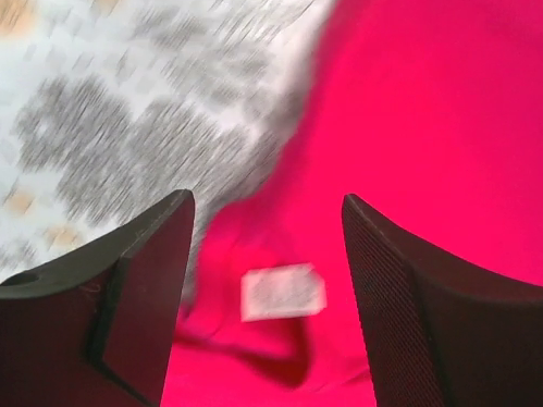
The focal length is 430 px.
Should you shift left or right to be lined up with the red cloth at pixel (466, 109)? right
How far must you still advance to be level with the red cloth? 7.1 centimeters
